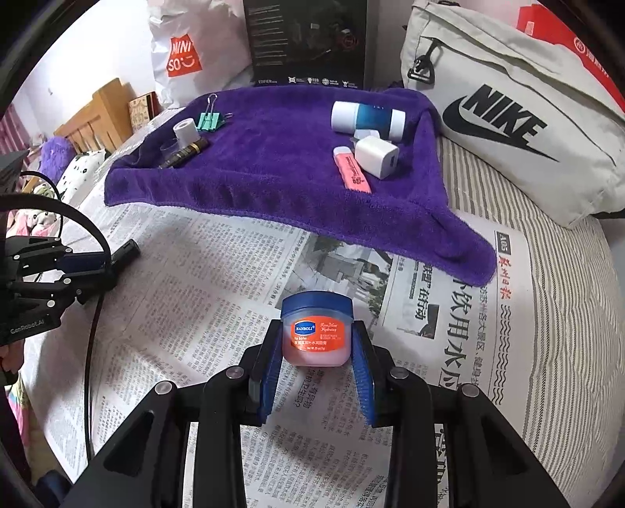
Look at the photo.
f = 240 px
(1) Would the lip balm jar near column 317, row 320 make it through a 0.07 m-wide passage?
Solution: Yes
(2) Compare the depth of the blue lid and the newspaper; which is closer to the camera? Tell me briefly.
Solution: the blue lid
